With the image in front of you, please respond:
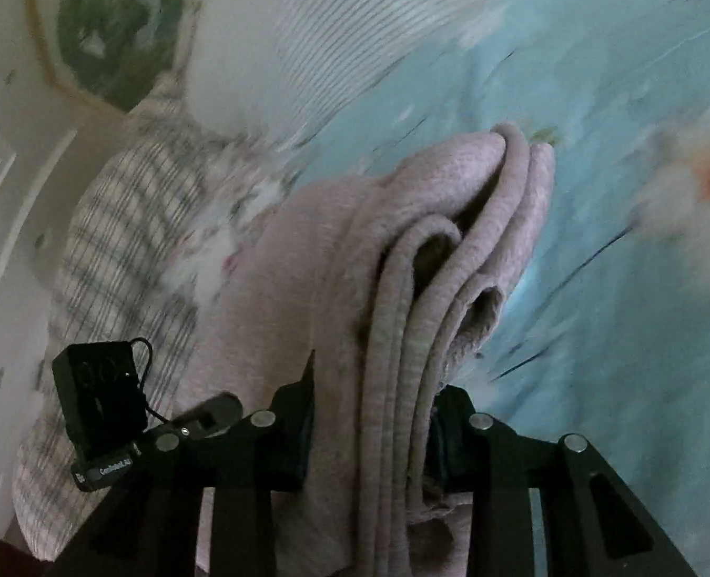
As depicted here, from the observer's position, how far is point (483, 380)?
0.507 ft

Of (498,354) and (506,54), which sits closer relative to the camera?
(498,354)

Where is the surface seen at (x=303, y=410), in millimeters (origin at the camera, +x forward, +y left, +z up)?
(87, 15, -35)

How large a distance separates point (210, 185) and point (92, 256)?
13.80 inches

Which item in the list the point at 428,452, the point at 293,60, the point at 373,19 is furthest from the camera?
the point at 293,60

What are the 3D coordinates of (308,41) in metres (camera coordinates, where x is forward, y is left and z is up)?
(0.380, 0.075, 0.370)

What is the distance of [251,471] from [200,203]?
0.777 metres

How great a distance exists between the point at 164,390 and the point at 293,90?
25.55 inches

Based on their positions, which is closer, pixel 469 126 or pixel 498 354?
pixel 498 354

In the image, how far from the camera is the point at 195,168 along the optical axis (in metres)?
0.720

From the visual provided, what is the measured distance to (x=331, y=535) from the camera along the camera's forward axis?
0.073 m

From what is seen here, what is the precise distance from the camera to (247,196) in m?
0.643

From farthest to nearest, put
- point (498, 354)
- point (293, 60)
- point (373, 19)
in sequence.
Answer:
point (293, 60) → point (373, 19) → point (498, 354)

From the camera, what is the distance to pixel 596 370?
104mm

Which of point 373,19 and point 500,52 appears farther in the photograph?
point 373,19

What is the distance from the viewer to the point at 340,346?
9.5 centimetres

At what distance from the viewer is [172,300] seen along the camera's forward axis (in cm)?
67.0

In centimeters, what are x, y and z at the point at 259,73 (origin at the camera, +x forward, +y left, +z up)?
(47.1, 17.6, 38.2)

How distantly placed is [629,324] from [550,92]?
16.6 centimetres

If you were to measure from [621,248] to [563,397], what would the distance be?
74 mm

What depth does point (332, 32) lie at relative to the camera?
356 mm

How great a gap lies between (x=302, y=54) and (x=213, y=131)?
0.397m

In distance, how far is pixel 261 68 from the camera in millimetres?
455
